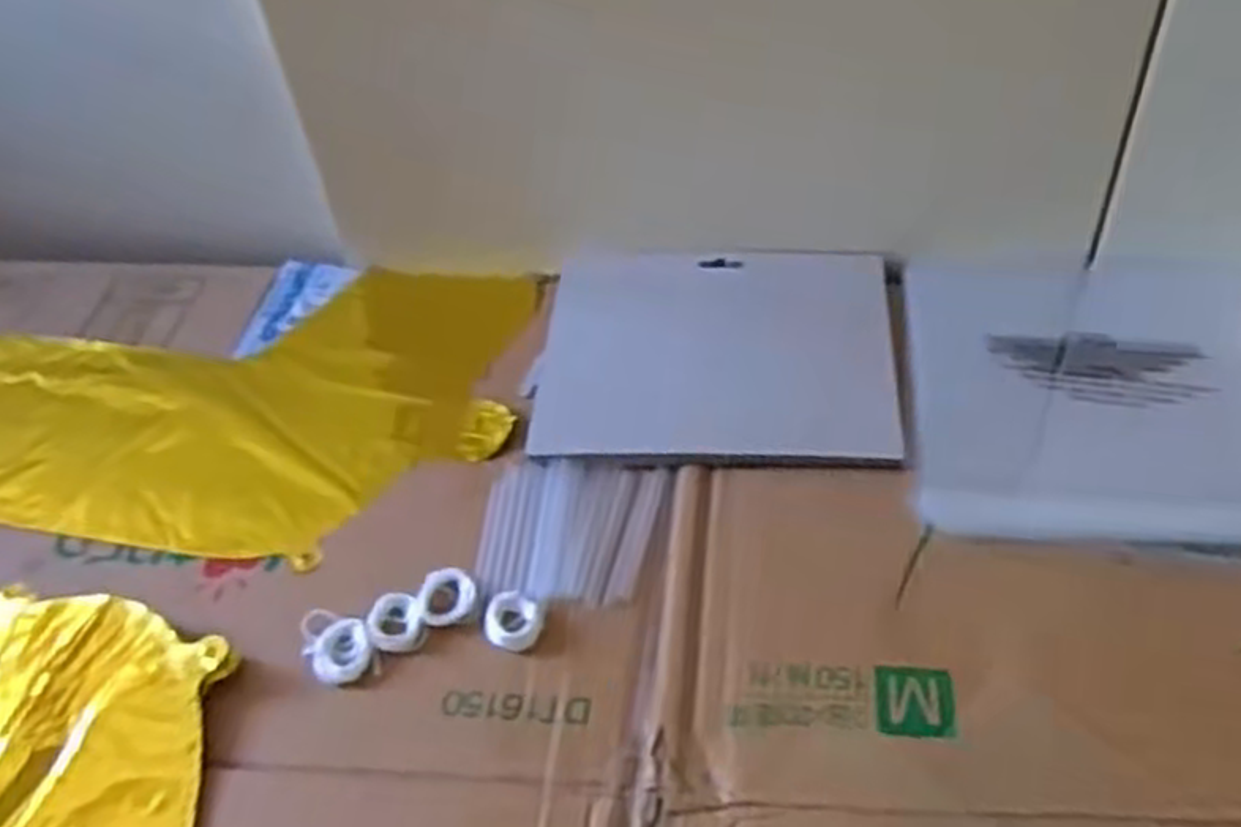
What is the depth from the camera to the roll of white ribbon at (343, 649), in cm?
49.7
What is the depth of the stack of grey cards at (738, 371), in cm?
61.6
